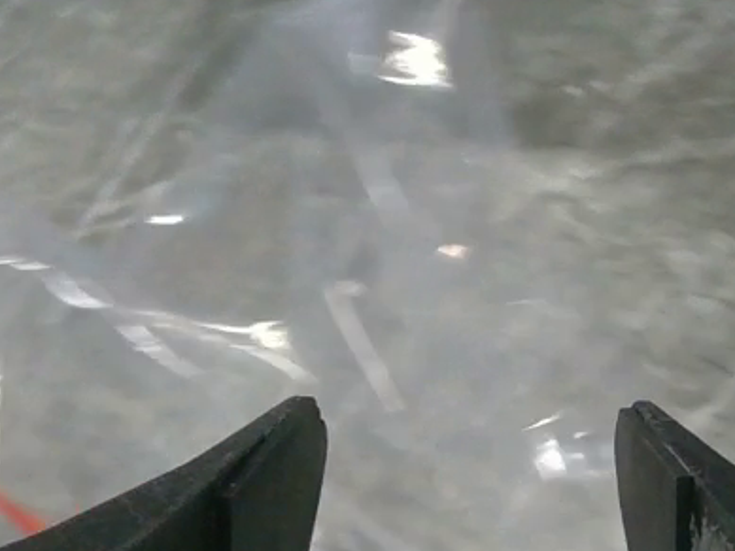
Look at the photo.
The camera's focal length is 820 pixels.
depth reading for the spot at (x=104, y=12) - 45.9 centimeters
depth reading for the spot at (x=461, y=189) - 33.6 centimeters
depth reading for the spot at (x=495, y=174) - 33.0 centimeters
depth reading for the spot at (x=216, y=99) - 40.9 centimeters
